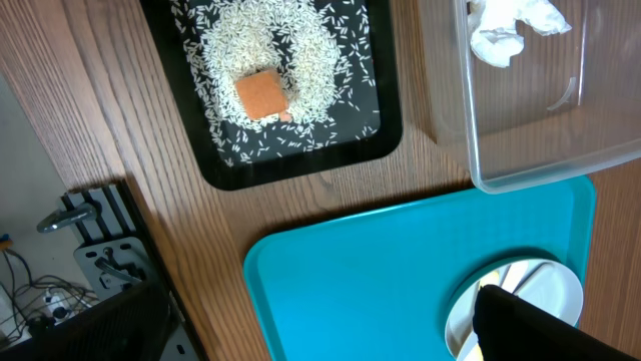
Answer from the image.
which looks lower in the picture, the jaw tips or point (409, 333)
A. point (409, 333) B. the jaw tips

A

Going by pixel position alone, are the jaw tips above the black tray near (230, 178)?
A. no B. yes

A

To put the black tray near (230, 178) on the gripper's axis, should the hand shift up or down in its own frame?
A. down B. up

A

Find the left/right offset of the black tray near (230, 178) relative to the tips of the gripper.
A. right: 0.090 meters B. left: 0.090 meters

B

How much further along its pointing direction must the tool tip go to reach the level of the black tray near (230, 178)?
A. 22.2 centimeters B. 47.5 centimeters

A

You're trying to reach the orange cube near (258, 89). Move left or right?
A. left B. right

A

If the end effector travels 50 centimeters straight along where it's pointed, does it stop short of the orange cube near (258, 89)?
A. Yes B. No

B

